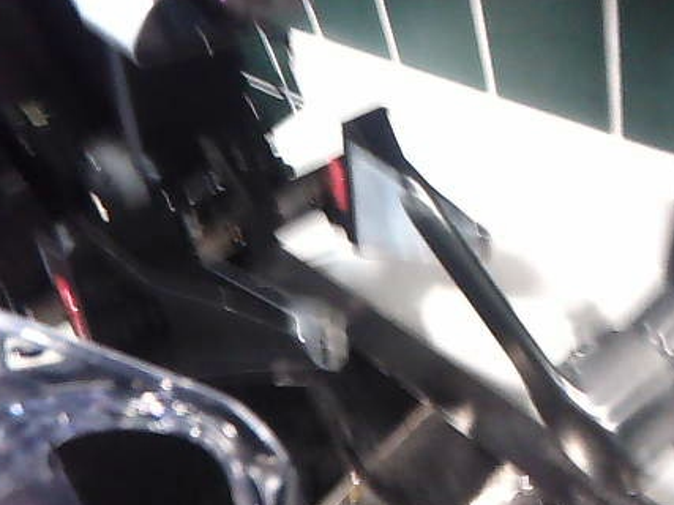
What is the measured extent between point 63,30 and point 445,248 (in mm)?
169

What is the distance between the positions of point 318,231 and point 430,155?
88 mm

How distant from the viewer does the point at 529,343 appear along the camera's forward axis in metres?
0.217

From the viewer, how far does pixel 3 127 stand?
28.8 cm

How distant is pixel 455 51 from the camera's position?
1.297 ft

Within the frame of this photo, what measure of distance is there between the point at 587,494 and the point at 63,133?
9.86 inches

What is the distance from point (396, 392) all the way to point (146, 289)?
6.28 inches

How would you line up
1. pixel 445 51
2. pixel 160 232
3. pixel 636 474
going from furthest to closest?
pixel 445 51, pixel 160 232, pixel 636 474

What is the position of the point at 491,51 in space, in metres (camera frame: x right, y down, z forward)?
(0.081, -0.105, 0.371)

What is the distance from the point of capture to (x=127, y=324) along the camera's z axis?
241 mm

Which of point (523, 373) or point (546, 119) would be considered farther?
point (546, 119)

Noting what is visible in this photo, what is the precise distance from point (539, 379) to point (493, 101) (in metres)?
0.217

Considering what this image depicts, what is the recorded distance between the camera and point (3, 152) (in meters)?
0.295

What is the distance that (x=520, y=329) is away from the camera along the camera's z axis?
21.8 cm

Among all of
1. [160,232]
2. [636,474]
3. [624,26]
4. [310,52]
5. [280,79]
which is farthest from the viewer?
[280,79]

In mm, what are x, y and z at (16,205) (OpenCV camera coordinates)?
(-128, -19, 299)

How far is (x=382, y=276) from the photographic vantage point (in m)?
0.408

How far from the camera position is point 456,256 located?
0.732ft

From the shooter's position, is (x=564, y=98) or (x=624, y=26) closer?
(x=624, y=26)

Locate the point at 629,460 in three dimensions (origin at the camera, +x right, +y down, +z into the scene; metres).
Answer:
(0.087, 0.062, 0.209)

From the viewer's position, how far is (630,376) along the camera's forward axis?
21.2cm

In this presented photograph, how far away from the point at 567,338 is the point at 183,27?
0.222 metres
